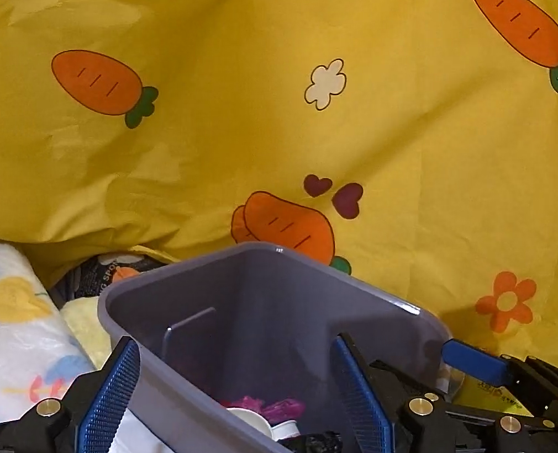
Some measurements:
[request] the depth at the point at (70, 366)? Give it in centimeters. Round it. Answer in JSON.
[reply] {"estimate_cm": 22}
[request] Estimate the distance from the camera to the point at (510, 246). Give it in centimeters. Round it. Answer in JSON.
[reply] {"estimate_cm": 34}
[request] Please estimate how far the point at (26, 140) lies from the point at (299, 230). Give it in centimeters. Round it. Answer in JSON.
[reply] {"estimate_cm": 40}
[request] Need to know the nearer one: the point at (214, 49) or the point at (26, 140). Answer in JSON.
[reply] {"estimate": "point at (26, 140)"}
